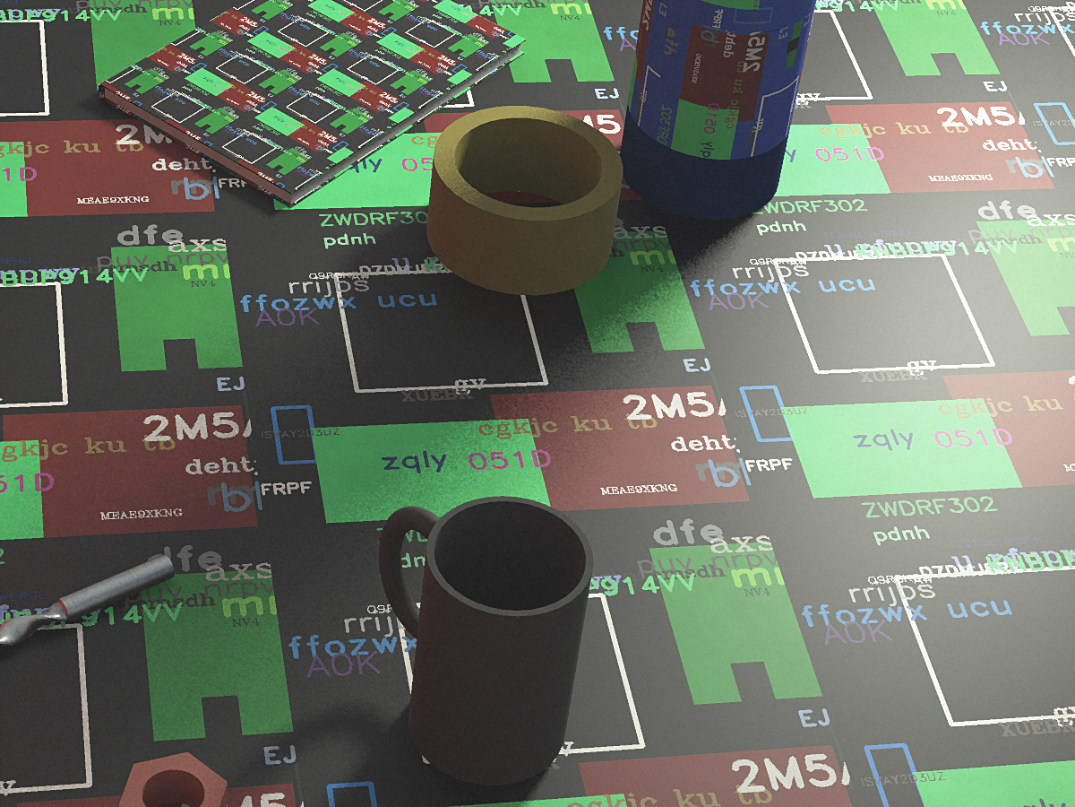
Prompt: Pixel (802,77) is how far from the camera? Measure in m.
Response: 1.48 m.

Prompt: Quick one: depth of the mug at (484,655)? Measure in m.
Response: 1.02 m.

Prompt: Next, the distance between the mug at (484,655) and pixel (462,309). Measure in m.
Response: 0.31 m.

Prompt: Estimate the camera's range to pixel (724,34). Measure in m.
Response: 1.29 m.

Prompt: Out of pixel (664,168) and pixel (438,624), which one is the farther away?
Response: Pixel (664,168).

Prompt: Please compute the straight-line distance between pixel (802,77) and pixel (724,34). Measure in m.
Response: 0.20 m.

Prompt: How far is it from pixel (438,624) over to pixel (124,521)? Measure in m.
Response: 0.20 m.

